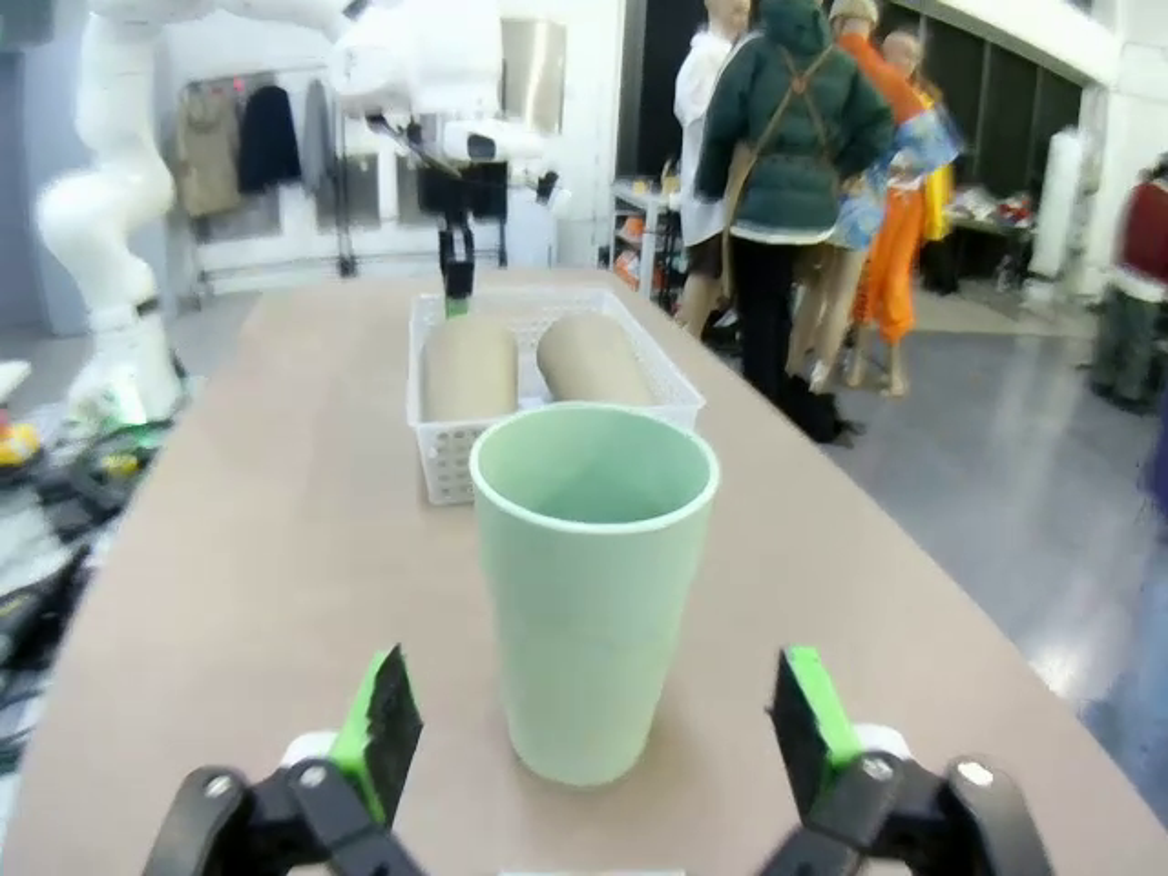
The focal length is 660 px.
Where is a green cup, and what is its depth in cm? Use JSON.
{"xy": [594, 584], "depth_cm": 20.8}
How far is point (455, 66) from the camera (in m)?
0.512
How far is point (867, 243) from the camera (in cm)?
209.1
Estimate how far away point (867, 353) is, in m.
3.230
